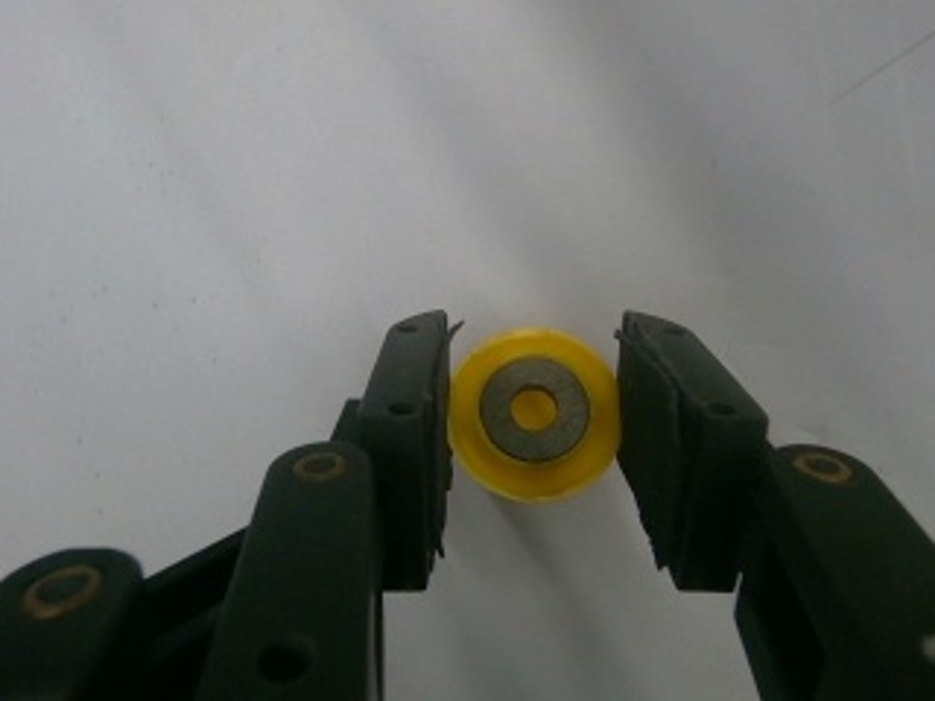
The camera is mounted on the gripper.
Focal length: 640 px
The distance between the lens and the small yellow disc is 89 mm.
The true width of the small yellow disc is 23 mm.
